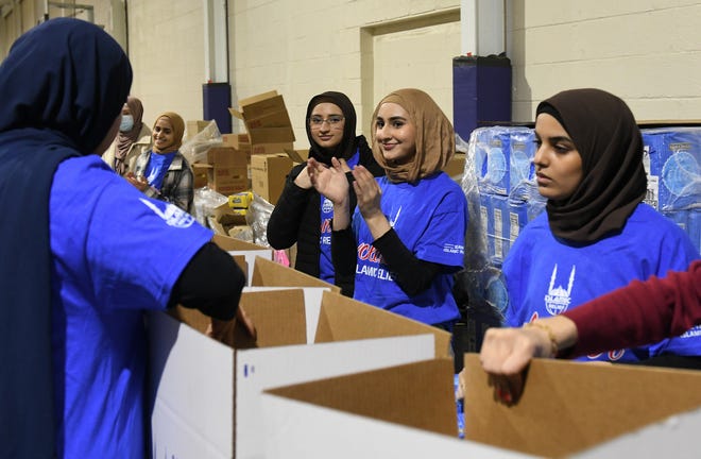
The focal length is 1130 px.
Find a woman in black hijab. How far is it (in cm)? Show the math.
Location: (306, 200)
Endpoints: (300, 270), (340, 94)
Size in the image = √((340 - 300)² + (270 - 94)²) = 180 px
True size ≈ 68.3 cm
Distance = focal length × true size / size in the image = 1130 × 68.3 / 180 = 428.8 cm
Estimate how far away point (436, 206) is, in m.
3.720
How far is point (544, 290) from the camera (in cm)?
317.7
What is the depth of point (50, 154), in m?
2.724
